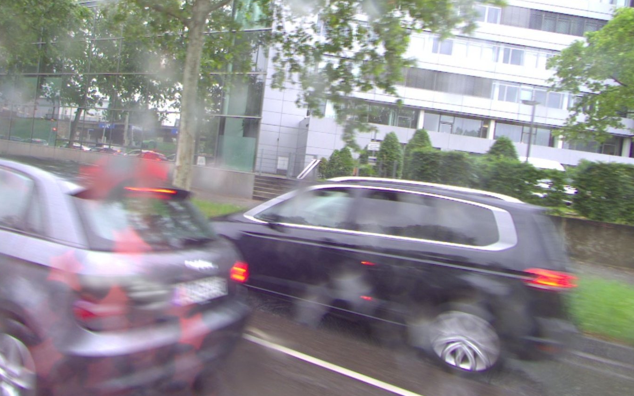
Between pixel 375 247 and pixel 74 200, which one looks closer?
pixel 74 200

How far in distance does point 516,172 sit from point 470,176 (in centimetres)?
153

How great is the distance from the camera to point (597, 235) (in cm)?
1551

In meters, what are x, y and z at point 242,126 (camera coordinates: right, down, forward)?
(-7.32, -6.69, 44.36)

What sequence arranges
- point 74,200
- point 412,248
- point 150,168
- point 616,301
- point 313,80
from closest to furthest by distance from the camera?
point 74,200 → point 412,248 → point 616,301 → point 313,80 → point 150,168

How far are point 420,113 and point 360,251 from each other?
4502 cm

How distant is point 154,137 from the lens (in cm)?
2324

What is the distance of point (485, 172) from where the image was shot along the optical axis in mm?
19739

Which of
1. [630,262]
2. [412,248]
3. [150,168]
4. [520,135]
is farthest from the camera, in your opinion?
[520,135]

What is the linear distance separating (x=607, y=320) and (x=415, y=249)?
387cm

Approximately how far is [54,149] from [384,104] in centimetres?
3083

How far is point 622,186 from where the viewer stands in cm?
1560

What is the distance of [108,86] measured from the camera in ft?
109

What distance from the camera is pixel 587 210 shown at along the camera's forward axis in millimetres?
15945

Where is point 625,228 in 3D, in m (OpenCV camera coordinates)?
(9.28, 0.86, 15.21)

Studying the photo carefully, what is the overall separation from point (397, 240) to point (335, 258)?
655mm

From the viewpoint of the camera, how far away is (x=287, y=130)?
44.8m

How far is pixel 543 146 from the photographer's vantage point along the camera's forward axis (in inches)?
1695

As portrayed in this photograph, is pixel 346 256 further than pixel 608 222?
No

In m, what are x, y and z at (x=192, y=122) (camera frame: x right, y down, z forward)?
(-3.12, -1.81, 11.18)

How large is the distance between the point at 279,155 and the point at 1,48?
30.0 metres

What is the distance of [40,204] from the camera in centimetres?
250
